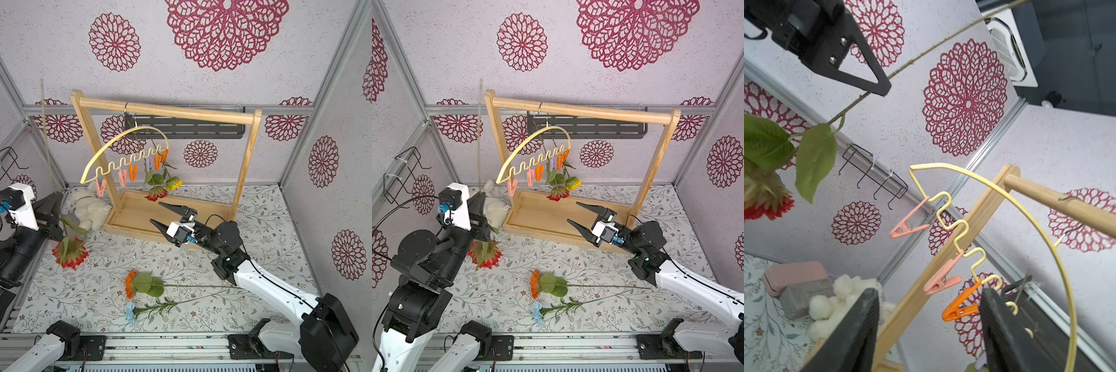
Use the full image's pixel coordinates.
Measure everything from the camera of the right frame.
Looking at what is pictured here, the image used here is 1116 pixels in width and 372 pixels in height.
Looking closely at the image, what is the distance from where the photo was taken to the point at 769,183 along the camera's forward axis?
0.25 meters

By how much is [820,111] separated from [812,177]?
0.40 meters

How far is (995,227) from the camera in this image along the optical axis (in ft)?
2.29

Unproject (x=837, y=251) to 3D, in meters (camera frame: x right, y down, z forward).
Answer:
(-0.334, 0.219, 0.755)

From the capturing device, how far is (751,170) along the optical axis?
0.785ft

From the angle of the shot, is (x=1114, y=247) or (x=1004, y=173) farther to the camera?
(x=1114, y=247)

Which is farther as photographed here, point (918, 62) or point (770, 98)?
point (918, 62)

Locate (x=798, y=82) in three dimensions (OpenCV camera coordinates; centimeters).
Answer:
(-33.0, -24.1, 51.6)

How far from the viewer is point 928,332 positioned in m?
0.68

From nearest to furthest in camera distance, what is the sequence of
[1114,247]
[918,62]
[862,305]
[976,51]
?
[862,305] < [1114,247] < [918,62] < [976,51]

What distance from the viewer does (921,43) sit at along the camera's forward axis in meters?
0.61

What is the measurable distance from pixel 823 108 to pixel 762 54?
156 mm

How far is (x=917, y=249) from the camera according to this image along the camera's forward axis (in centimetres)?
86.7

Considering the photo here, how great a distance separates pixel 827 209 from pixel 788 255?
0.614 ft

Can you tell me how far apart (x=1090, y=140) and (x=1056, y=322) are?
490 millimetres

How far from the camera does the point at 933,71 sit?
2.169ft

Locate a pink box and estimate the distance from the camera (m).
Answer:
[794, 273], 0.558 m

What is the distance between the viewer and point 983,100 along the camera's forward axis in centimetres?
79.5
